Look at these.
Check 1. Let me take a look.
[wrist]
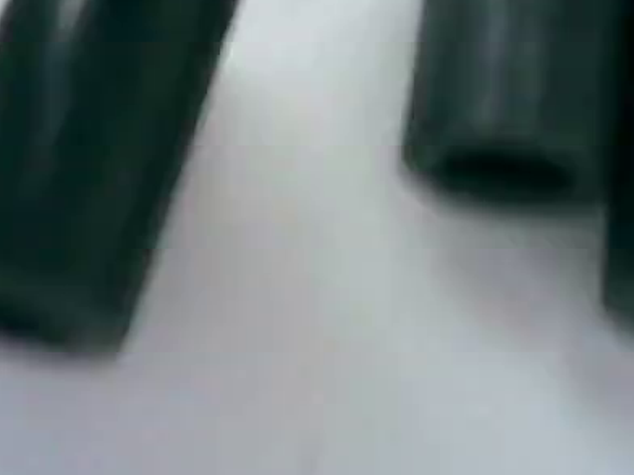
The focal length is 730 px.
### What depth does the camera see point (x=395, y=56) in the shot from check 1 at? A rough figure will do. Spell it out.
Fourteen centimetres

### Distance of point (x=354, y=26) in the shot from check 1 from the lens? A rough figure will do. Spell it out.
Fourteen centimetres

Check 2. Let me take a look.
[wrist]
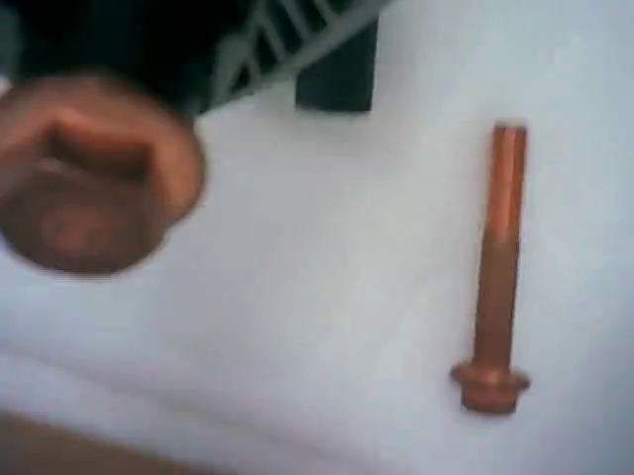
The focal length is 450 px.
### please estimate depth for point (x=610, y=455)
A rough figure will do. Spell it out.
Twenty-one centimetres

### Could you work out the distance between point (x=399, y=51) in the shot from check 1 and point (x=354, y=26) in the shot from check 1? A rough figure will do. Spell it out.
One centimetre

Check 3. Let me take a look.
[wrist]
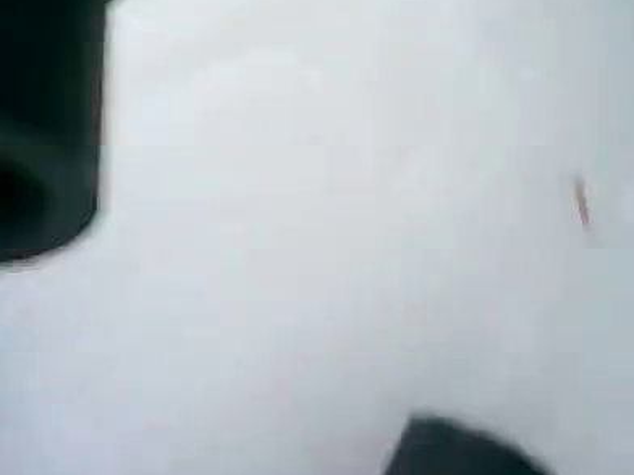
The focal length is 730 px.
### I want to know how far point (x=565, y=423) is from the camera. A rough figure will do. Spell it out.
Twenty-six centimetres

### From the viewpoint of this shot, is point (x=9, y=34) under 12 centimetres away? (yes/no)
Yes

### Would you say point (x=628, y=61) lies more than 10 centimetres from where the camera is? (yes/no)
Yes

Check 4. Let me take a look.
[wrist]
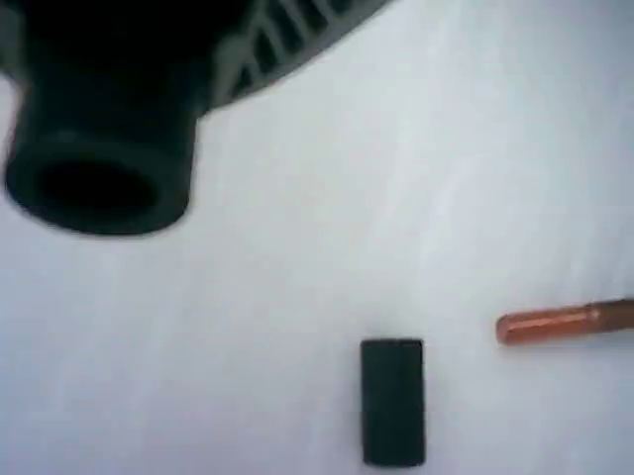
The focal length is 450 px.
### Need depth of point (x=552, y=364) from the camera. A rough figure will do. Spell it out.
Twenty-six centimetres

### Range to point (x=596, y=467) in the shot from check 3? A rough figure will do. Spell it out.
Twenty-seven centimetres

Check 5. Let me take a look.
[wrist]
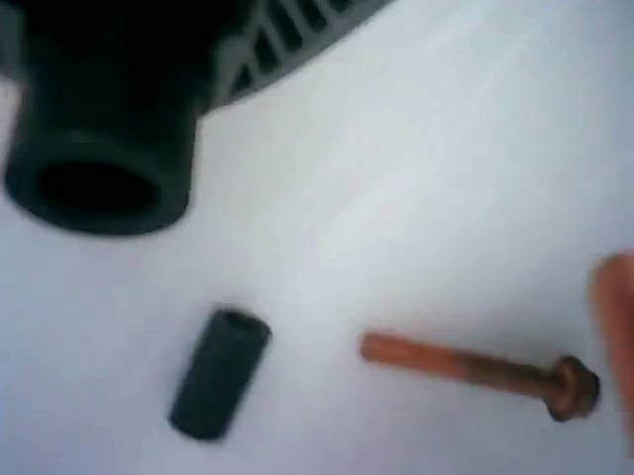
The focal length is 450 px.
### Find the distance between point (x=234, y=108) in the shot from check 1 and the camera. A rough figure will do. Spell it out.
Fourteen centimetres

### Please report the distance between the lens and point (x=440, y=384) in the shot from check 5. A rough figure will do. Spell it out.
Twenty-three centimetres

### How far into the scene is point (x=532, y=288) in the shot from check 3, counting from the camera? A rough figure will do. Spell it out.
Twenty-four centimetres

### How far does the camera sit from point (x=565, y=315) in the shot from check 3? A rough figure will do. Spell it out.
Twenty-five centimetres

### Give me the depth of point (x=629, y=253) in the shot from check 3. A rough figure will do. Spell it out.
Twenty-four centimetres

